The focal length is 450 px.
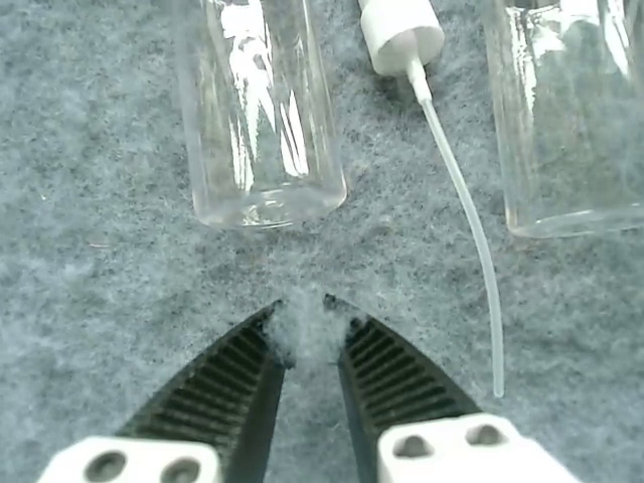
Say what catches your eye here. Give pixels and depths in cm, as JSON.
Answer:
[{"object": "uncapped bottle", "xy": [257, 110], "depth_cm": 12.3}]

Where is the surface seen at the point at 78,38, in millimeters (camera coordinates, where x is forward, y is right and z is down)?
(158, -84, -71)

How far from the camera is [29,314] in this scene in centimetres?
14.4

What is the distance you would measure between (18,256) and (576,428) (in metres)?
0.180

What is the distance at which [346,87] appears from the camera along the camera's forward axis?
0.497ft

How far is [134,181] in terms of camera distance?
5.89 inches

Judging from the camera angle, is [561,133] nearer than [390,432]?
No

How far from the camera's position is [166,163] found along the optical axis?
0.150m

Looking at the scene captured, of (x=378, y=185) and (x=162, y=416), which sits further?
(x=378, y=185)

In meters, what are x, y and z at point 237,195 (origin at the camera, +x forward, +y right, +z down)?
(0.120, -0.022, -0.012)

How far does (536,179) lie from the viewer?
14.4 cm

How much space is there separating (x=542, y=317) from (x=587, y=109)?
0.211 feet

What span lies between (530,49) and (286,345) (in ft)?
0.386

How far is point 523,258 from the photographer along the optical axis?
0.141 meters

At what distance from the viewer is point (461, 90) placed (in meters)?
0.150

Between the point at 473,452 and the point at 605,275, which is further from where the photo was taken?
the point at 605,275

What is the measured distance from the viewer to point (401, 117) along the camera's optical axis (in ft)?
0.489

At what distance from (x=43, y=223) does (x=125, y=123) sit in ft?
0.138
